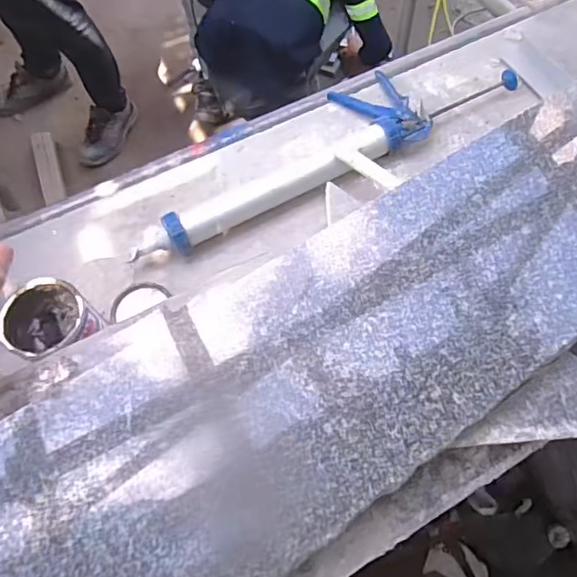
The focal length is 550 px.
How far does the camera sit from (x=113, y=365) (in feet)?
1.10

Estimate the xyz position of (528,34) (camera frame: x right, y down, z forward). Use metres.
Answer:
(0.460, -0.487, 0.982)

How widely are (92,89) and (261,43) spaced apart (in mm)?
629

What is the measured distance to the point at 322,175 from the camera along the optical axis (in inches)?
33.44

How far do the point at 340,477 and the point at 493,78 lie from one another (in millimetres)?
881

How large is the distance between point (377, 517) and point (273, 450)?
0.254ft

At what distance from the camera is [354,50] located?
1.86m

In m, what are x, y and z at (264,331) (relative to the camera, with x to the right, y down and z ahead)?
(-0.014, 0.025, 0.339)

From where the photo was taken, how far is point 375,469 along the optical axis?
0.999ft

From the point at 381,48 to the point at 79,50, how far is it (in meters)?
0.91

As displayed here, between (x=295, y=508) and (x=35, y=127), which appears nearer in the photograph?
(x=295, y=508)

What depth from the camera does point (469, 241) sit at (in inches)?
14.12

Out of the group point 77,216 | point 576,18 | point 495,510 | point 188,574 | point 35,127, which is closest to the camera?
point 188,574

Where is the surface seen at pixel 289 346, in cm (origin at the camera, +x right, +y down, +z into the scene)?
(0.1, 3.4, 33.4)

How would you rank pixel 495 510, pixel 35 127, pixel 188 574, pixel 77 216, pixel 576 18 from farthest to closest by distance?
pixel 35 127
pixel 495 510
pixel 576 18
pixel 77 216
pixel 188 574

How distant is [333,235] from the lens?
0.37 m

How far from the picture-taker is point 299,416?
0.32 m

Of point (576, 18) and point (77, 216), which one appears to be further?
point (576, 18)

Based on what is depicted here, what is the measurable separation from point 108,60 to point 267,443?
5.299 ft

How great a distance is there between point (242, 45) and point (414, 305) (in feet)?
4.15

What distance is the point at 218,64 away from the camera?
1.48 m

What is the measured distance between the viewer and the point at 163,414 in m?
0.32

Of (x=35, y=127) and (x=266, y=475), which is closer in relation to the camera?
(x=266, y=475)
